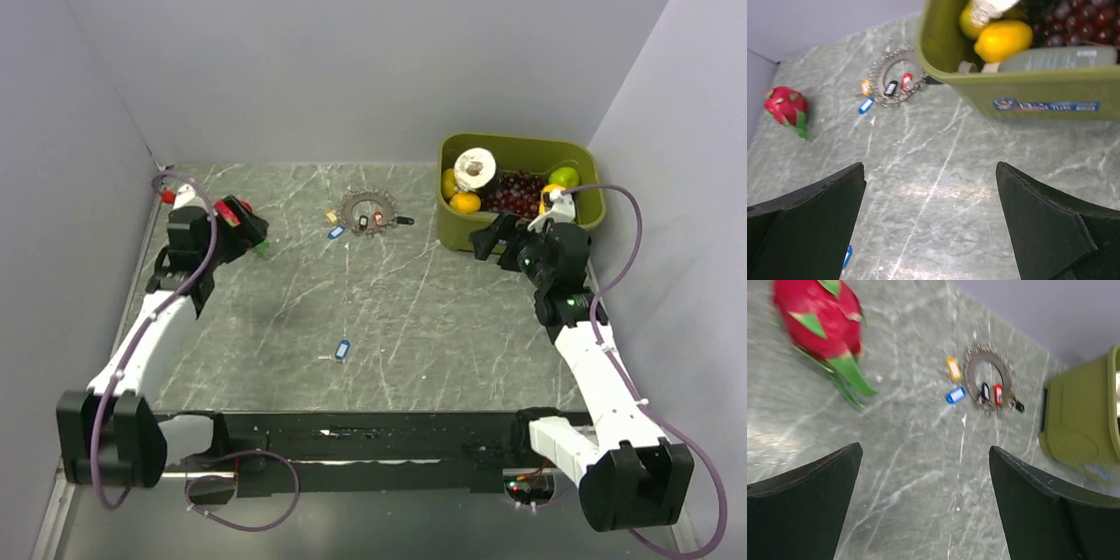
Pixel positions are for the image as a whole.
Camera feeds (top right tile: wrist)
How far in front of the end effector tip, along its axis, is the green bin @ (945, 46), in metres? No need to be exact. 0.24 metres
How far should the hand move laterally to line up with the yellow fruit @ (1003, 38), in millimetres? right: 99 millimetres
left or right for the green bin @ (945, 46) right
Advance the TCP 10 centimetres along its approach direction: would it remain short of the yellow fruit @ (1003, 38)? yes
